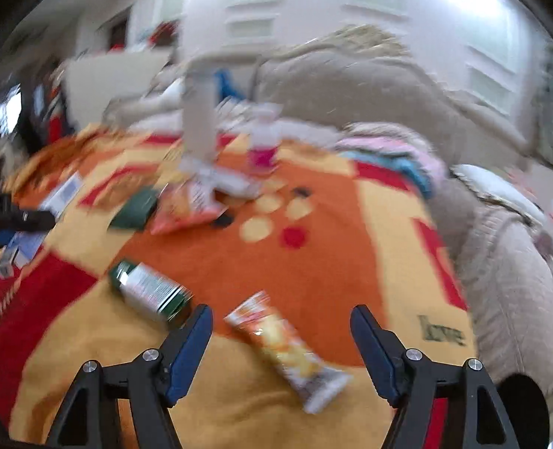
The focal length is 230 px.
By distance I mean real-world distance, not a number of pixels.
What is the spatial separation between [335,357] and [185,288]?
0.125 metres

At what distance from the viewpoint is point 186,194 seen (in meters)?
0.235

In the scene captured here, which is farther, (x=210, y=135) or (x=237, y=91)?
(x=237, y=91)

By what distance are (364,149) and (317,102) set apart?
68.7 centimetres

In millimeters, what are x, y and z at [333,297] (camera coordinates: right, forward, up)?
(46, 172, -57)

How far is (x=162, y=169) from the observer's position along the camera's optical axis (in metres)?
0.360

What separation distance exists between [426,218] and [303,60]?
1.491m

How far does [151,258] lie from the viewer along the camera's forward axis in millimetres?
192

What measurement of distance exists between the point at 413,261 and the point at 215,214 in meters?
0.220

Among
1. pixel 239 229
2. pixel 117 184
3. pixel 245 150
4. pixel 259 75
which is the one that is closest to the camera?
pixel 239 229

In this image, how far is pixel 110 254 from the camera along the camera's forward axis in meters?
0.188

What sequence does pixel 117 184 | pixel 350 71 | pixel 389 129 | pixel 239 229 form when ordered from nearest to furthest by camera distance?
pixel 239 229
pixel 117 184
pixel 389 129
pixel 350 71

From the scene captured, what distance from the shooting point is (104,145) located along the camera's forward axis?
0.509 meters

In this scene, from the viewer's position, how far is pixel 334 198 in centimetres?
31.5

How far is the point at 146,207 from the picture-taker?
24.4 cm

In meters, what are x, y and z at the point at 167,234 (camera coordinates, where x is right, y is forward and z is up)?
(-0.114, 0.221, -0.008)

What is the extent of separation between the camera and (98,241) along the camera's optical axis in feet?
0.664

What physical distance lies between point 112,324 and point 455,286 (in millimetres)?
339

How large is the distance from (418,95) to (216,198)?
5.023 feet

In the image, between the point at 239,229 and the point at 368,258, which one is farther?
the point at 239,229

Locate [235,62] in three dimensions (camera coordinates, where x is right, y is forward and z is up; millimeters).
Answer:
(-324, 1512, 1327)

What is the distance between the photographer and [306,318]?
0.507 feet

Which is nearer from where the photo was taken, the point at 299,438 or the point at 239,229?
the point at 299,438
